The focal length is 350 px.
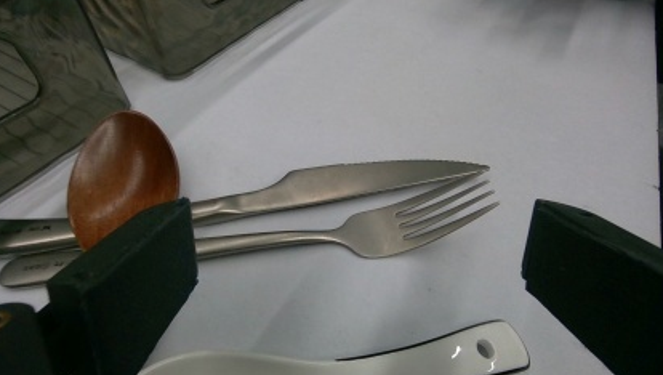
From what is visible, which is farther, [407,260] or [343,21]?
[343,21]

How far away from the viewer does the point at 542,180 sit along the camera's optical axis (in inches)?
7.04

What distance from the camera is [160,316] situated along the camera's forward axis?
0.224ft

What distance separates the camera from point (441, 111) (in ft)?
0.683

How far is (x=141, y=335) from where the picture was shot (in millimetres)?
62

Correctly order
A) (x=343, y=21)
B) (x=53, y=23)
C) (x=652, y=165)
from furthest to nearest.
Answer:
(x=343, y=21) > (x=652, y=165) > (x=53, y=23)

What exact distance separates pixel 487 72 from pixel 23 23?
0.810 ft

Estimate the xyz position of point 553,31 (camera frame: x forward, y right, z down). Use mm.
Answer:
(277, 177, -125)

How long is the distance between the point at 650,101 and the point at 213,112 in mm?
275

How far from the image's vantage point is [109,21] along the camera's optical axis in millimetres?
201

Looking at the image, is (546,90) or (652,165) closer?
(652,165)

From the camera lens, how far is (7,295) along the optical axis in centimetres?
12.7

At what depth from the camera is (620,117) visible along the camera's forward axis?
214 mm

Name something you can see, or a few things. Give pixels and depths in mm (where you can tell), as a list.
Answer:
- metal fork [365, 228]: 151 mm
- wooden spoon [120, 175]: 143 mm
- white spoon [333, 367]
- knife [341, 180]: 164 mm

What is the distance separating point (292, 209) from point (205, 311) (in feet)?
0.179

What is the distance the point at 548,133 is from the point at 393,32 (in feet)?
0.429

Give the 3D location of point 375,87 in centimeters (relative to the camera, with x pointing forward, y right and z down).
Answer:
(21.8, 2.7, -6.3)

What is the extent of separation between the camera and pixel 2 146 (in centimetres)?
14.2
